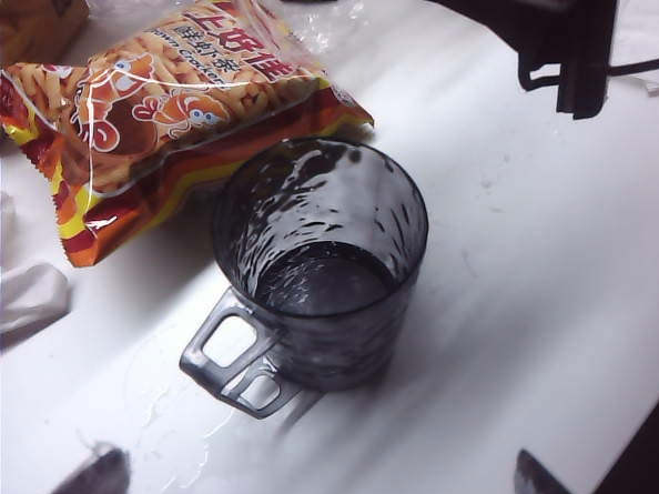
### The gripper should point straight at the snack bag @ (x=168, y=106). How far must it move in each in-plane direction? In inches, please.
Move 3.4 in left and 1.2 in up to align with the snack bag.

### How much further along its pointing direction must the tool tip go to reach the level of the snack bag? In inches, please.
It's 7.2 in.

